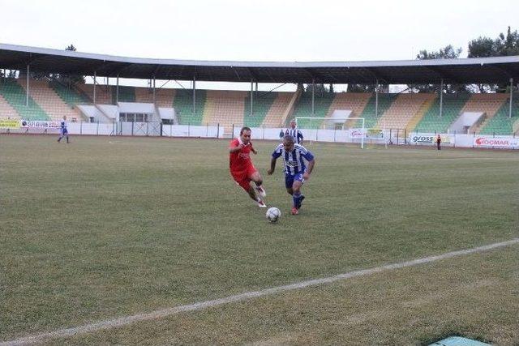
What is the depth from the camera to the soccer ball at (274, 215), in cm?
989.8
